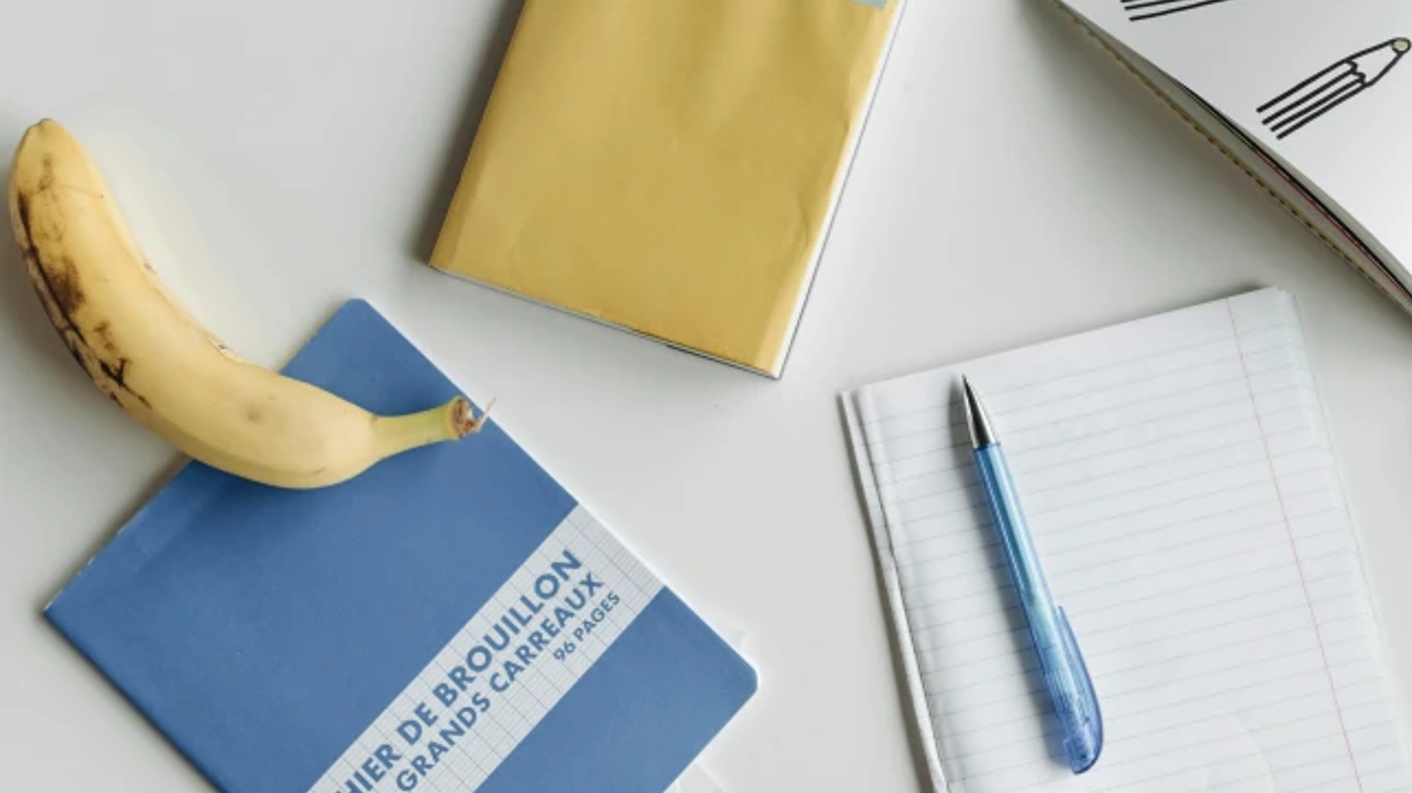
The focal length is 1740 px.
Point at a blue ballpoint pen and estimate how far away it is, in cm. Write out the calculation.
Pixel: (1039, 600)
Opposite edges: (965, 381), (1092, 763)
Size in pixels = sqrt((1092 - 965)**2 + (763 - 381)**2) = 403 px
Real size ~ 14.2 cm
Depth = focal length * real size / size in pixels = 1740 * 14.2 / 403 = 61.3 cm
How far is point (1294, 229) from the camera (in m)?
0.632
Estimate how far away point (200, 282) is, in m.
0.642
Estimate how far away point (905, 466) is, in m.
0.631
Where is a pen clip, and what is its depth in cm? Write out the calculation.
Pixel: (1085, 704)
Opposite edges: (1066, 609), (1090, 767)
Size in pixels = sqrt((1090 - 1066)**2 + (767 - 609)**2) = 160 px
Real size ~ 5.7 cm
Depth = focal length * real size / size in pixels = 1740 * 5.7 / 160 = 62.0 cm
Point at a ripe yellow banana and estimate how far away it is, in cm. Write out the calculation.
Pixel: (181, 345)
Opposite edges: (9, 200), (356, 473)
Size in pixels = sqrt((356 - 9)**2 + (473 - 200)**2) = 442 px
Real size ~ 15.4 cm
Depth = focal length * real size / size in pixels = 1740 * 15.4 / 442 = 60.6 cm
